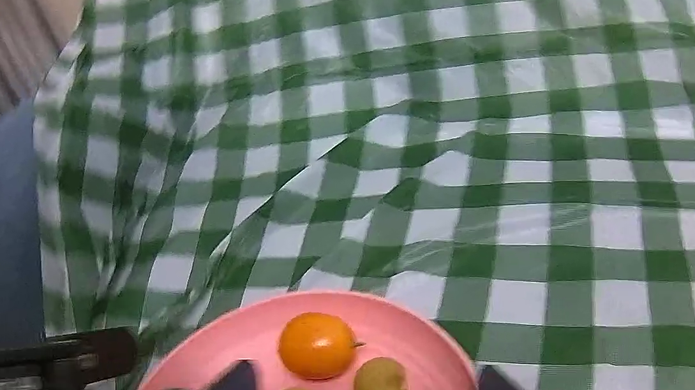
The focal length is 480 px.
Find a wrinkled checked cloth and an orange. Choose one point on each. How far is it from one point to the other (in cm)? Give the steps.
Wrinkled checked cloth: at (562, 95), depth ≈ 36.5 cm
Orange: at (317, 345), depth ≈ 23.9 cm
Difference across the image ≈ 26.4 cm
Depth difference = 36.5 - 23.9 = 12.6 cm
Distance = √(difference across the image² + depth difference²) = √(26.4² + 12.6²) = 29.3 cm
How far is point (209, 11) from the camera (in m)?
0.43
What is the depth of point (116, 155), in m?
0.37
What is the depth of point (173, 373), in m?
0.26
